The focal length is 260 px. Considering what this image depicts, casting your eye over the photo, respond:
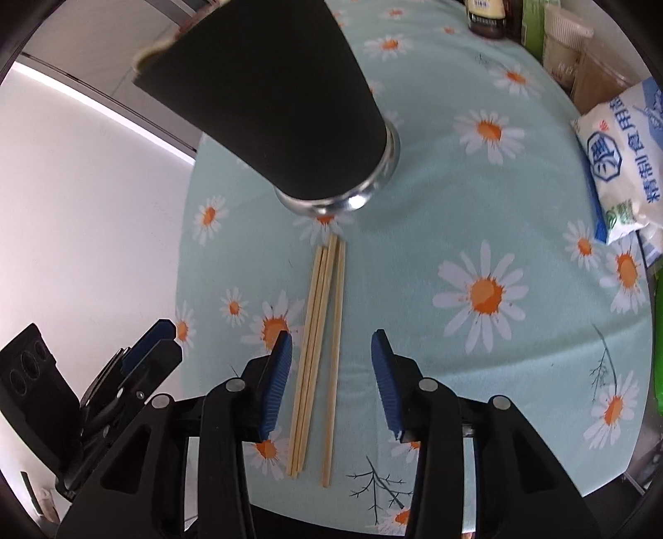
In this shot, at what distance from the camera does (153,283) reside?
3.951 ft

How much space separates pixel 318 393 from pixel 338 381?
0.77 inches

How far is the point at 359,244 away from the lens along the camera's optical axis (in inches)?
7.18

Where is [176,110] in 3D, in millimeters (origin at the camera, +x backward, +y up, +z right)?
(-95, 86, -80)

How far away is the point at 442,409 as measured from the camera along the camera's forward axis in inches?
2.53

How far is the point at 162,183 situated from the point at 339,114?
1.64 meters

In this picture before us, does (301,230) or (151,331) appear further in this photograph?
(301,230)

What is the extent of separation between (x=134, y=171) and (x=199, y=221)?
4.526 feet

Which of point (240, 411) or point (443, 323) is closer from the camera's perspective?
point (240, 411)

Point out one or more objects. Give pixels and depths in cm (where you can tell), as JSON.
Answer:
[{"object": "salt bag", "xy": [617, 157]}, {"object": "cup", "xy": [281, 103], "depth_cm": 9.9}]

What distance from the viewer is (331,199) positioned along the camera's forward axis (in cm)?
18.9

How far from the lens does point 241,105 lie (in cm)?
9.4

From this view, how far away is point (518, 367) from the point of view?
0.12m

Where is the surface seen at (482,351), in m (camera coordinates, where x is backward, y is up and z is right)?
(-0.134, -0.048, 0.096)

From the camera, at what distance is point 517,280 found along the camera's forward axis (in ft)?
0.43

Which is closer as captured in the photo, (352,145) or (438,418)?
(438,418)

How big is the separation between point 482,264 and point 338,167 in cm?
11.4

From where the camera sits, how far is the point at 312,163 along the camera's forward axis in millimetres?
147
